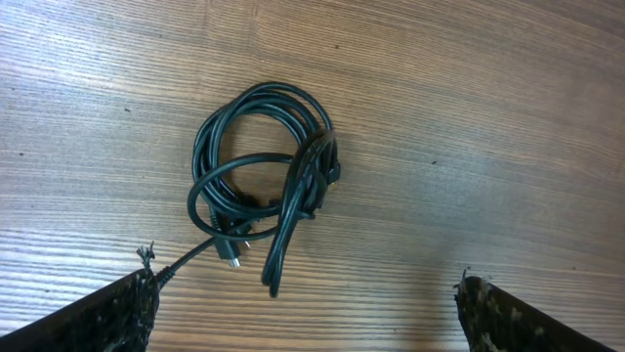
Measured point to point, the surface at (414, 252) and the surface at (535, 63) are 23 cm apart.
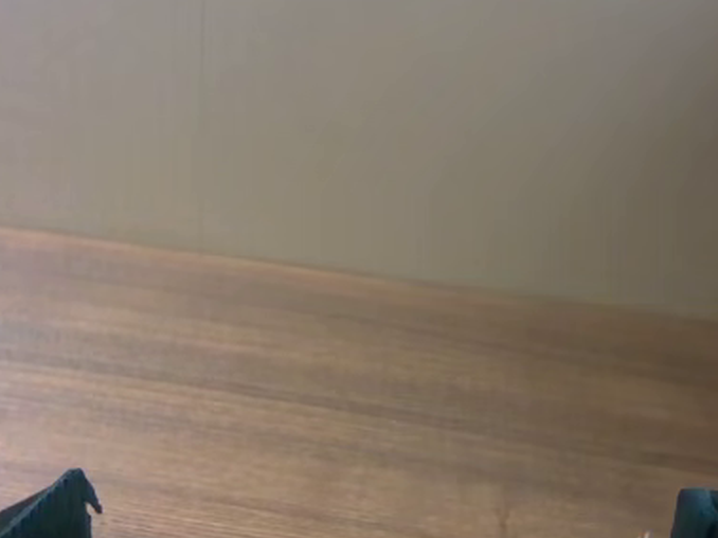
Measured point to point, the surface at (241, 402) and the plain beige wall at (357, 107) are 30 cm apart.
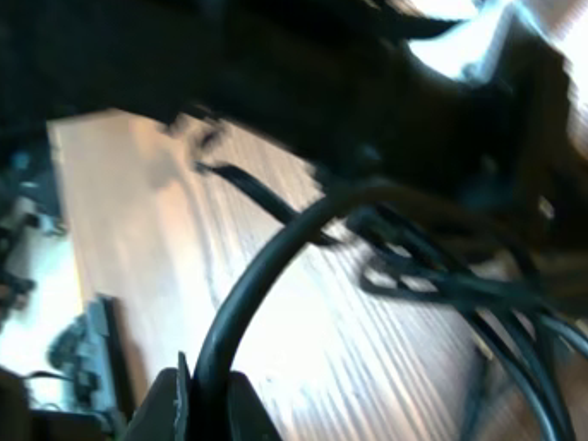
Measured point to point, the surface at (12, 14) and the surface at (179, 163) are 40 cm apart.
